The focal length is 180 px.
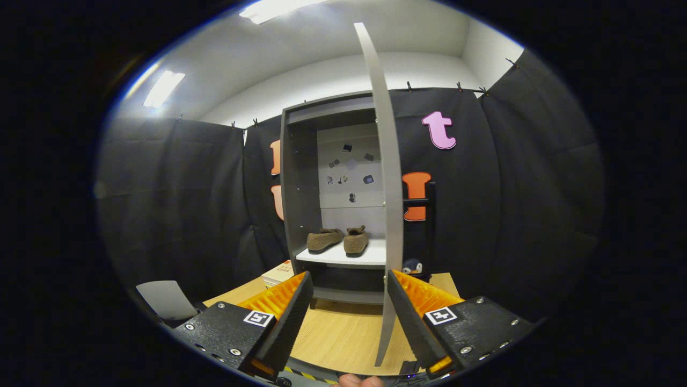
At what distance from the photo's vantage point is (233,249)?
102.5 centimetres

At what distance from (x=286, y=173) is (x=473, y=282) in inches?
46.90

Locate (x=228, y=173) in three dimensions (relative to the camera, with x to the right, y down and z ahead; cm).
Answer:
(-92.5, -24.0, 111.2)

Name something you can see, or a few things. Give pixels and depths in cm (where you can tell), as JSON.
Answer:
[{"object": "white wall", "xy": [333, 80], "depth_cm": 110.8}, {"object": "wooden table", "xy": [343, 334]}]

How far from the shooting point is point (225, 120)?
157.5 centimetres

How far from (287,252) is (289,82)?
5.626ft

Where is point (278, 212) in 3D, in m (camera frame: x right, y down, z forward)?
(-0.479, 0.094, 1.133)

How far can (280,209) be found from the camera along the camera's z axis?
1.13 m

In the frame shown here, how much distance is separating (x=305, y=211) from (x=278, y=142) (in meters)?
0.76

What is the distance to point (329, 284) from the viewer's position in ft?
2.17

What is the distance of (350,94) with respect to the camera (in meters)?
0.51

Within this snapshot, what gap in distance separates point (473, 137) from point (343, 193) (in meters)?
0.80

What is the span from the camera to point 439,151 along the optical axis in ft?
2.62

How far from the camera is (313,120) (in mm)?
608

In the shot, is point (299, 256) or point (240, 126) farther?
point (240, 126)

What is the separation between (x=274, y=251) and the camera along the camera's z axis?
1.16 meters

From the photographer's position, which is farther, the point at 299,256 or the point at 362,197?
the point at 362,197

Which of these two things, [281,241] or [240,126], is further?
[240,126]
